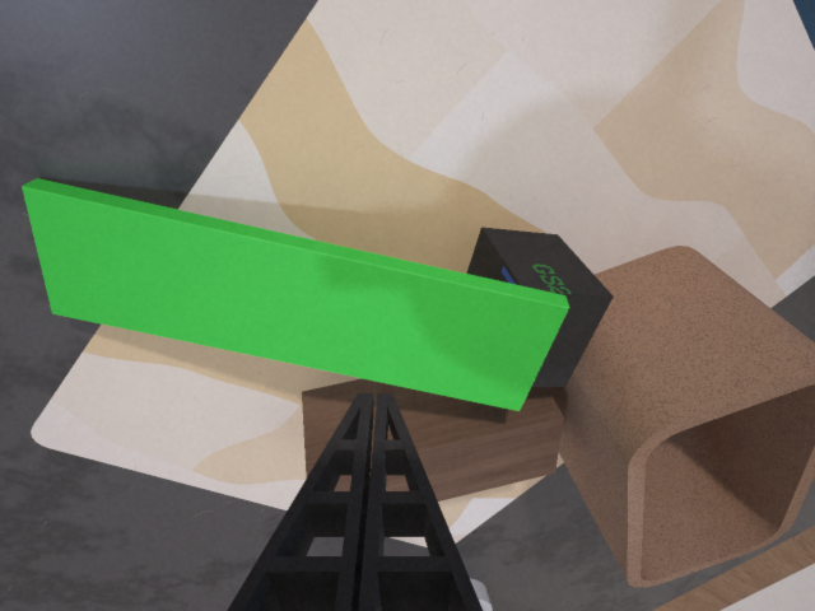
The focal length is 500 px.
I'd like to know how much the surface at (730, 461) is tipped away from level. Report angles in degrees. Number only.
90
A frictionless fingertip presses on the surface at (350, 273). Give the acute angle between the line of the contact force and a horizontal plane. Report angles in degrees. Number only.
74
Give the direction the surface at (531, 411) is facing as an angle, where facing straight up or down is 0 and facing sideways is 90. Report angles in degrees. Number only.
90
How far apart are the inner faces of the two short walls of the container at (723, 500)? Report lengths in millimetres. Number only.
153
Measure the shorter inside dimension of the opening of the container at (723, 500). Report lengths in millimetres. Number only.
85
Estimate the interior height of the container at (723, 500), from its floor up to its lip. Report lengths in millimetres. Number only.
89
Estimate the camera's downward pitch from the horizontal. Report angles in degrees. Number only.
51
